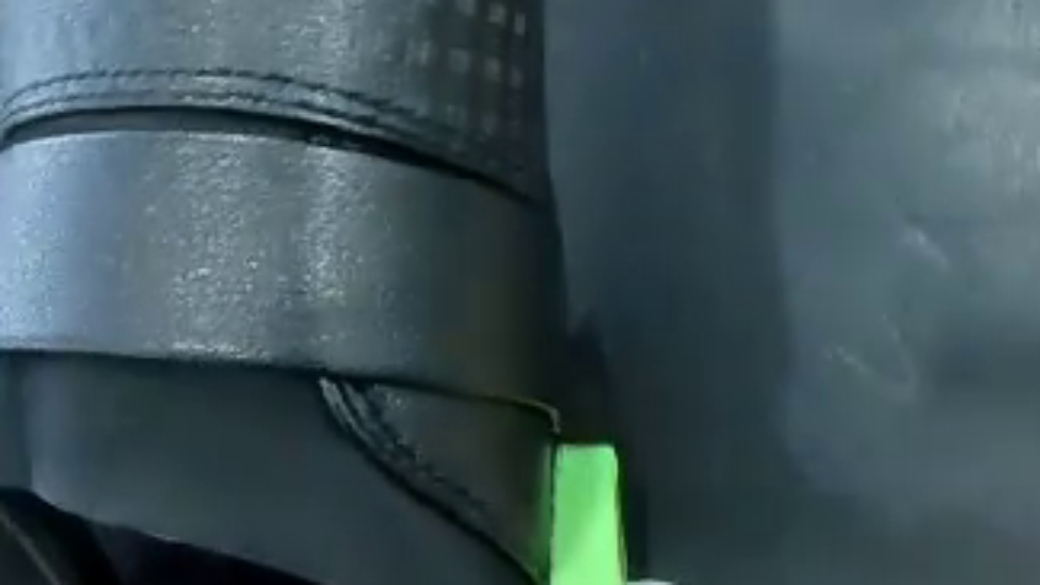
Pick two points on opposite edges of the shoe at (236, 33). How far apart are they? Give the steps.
Physical size ~ 5.8 cm
Edges: (1, 19), (540, 53)
Size in pixels = sqrt((540 - 1)**2 + (53 - 19)**2) = 540 px
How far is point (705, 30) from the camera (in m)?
0.238
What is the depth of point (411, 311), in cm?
10.7
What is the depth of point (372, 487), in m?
0.104
